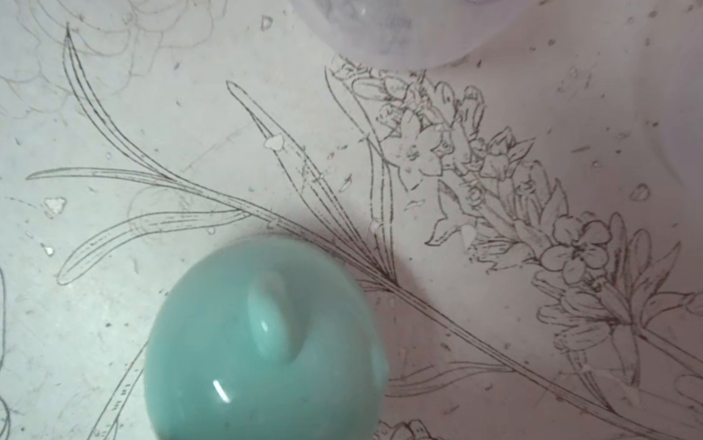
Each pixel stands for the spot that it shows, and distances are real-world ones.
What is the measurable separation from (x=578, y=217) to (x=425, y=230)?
51 mm

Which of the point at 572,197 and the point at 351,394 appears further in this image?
the point at 572,197

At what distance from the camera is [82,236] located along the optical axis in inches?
4.99

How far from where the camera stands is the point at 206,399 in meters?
0.084

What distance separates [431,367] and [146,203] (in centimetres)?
10.7

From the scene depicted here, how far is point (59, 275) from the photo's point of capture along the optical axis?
0.411 feet

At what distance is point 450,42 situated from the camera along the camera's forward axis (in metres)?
0.145

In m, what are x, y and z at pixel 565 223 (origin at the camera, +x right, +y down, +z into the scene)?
(0.069, 0.001, 0.150)

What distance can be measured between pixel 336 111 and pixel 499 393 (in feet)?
0.336

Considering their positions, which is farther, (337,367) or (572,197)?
(572,197)

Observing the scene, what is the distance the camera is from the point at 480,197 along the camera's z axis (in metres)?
0.146

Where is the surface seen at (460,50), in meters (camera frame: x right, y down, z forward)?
(0.034, -0.052, 0.146)

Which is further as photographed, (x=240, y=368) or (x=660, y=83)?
(x=660, y=83)

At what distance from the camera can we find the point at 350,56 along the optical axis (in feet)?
0.461

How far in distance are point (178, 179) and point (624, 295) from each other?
0.498 feet

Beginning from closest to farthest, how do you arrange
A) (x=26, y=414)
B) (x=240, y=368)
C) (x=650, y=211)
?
1. (x=240, y=368)
2. (x=26, y=414)
3. (x=650, y=211)

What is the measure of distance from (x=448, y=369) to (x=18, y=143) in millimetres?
159

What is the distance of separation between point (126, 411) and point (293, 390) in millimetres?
79

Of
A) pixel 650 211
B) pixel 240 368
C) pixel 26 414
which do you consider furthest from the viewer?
pixel 650 211

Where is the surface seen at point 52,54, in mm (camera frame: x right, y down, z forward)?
(-99, -51, 127)

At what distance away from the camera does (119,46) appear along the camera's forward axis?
13.0cm

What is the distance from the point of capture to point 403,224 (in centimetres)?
14.2

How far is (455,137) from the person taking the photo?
0.476 ft
